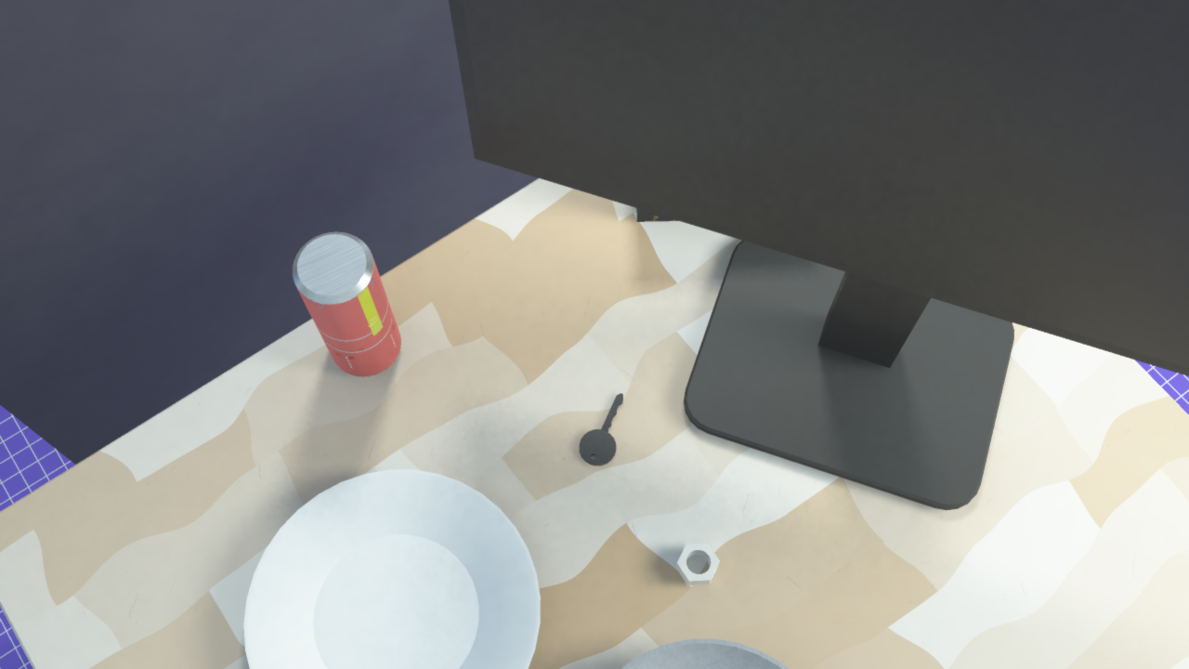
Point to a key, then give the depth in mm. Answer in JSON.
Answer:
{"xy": [601, 439], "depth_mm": 881}

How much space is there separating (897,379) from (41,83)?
0.719m

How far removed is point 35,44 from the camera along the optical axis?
3.126ft

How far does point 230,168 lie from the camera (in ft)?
4.006

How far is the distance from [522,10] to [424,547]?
38.7 cm

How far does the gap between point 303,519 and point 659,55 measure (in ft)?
1.359

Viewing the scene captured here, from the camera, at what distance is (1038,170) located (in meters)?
0.620

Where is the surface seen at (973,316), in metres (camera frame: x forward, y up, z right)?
(0.914, 0.014, 0.285)

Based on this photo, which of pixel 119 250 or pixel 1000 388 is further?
pixel 119 250

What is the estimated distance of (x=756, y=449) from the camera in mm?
878

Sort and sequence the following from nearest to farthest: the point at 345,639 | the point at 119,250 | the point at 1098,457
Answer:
the point at 345,639 < the point at 1098,457 < the point at 119,250

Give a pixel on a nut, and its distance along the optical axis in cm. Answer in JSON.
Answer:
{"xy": [700, 551], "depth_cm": 84.1}

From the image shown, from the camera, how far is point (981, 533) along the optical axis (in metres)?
0.856

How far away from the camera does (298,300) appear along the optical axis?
150.2cm

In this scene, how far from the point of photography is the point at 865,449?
0.871 metres

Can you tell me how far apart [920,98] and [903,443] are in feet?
1.114

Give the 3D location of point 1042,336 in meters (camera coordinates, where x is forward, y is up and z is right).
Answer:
(0.918, -0.002, 0.339)

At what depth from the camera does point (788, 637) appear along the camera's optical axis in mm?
827

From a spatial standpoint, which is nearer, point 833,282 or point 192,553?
point 192,553
